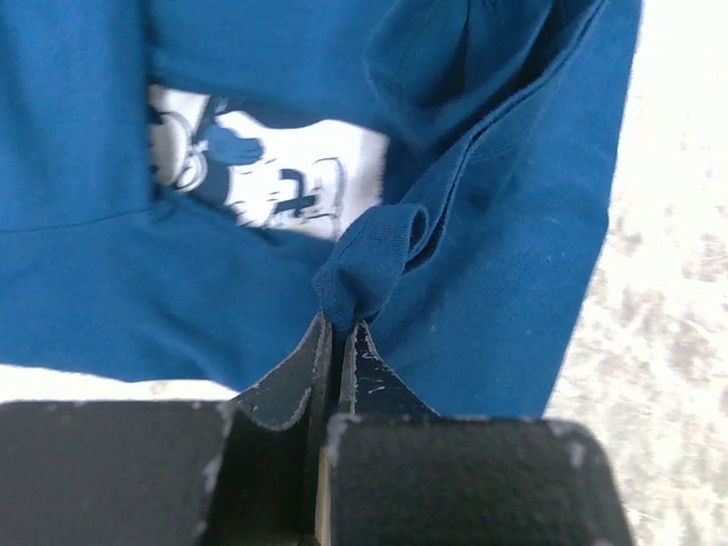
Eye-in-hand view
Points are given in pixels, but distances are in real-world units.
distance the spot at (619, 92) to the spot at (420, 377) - 0.17 m.
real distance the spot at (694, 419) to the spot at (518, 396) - 0.10 m.
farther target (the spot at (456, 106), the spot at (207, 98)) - The spot at (207, 98).
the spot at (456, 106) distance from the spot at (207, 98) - 0.13 m.
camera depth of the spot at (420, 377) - 0.21 m.
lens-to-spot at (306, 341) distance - 0.12 m.
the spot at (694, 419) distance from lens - 0.24 m.
